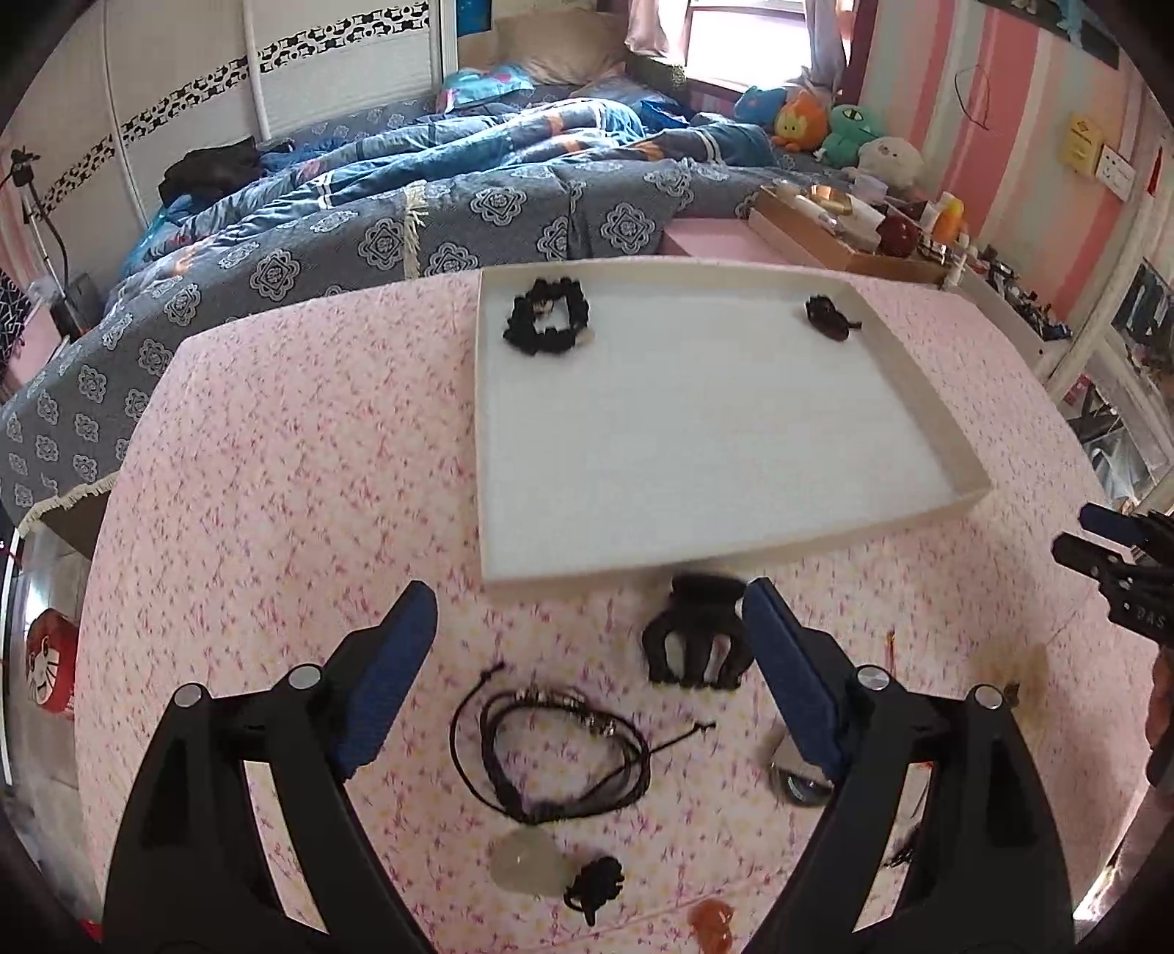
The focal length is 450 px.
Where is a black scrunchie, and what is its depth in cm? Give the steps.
Position in the image: (523, 336)
Edges: (509, 318), (588, 313)
Size in pixels = sqrt((588 - 509)**2 + (318 - 313)**2) = 79 px
Actual size ~ 5.5 cm
Depth = focal length * actual size / size in pixels = 450 * 5.5 / 79 = 31.3 cm
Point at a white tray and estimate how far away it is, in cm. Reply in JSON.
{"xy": [711, 425], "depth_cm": 26.7}
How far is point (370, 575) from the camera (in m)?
0.202
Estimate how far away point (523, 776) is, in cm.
15.5
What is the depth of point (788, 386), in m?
0.294
